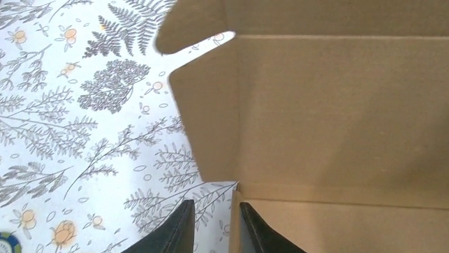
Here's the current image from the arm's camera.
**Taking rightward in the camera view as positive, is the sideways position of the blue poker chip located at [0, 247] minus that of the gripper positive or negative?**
negative

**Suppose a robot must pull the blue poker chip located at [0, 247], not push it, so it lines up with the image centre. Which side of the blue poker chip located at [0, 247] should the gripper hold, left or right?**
right

